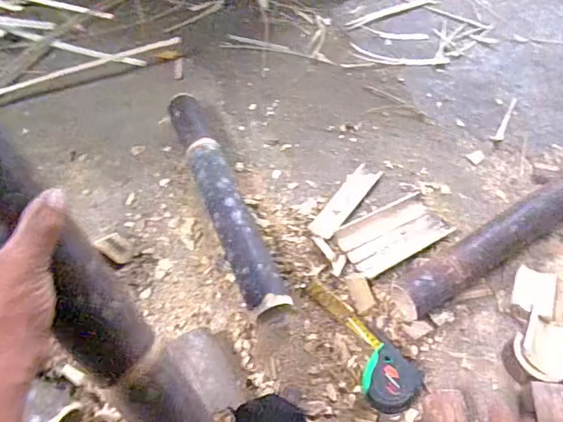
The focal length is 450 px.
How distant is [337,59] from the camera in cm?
105.8

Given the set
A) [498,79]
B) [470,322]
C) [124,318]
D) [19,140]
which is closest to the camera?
[124,318]

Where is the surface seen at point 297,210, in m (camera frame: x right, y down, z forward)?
(0.029, -0.002, 0.823)

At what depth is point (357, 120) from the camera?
3.129 feet

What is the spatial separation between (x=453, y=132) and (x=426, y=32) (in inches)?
12.60

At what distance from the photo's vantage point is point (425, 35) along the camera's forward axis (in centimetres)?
109.0

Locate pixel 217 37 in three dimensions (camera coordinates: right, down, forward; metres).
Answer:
(-0.155, -0.420, 1.103)

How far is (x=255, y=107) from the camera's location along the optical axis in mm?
978

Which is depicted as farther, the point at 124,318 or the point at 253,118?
the point at 253,118

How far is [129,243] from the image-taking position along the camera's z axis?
0.785 m

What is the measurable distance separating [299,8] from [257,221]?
0.655 metres

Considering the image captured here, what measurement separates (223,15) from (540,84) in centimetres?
77.3

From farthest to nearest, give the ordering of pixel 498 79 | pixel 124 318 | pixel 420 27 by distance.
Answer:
1. pixel 420 27
2. pixel 498 79
3. pixel 124 318

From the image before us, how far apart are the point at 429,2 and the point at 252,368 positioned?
3.365ft

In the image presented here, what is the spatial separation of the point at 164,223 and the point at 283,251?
0.726 ft

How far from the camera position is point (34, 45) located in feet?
3.466

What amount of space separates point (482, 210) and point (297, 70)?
0.514 m

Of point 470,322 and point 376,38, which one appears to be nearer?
point 470,322

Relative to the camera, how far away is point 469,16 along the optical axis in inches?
44.15

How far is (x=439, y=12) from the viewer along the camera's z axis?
1138mm

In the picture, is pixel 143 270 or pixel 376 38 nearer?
pixel 143 270

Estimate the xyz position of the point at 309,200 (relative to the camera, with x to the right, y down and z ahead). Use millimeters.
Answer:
(51, -20, 832)

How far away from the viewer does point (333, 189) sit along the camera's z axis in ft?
2.765
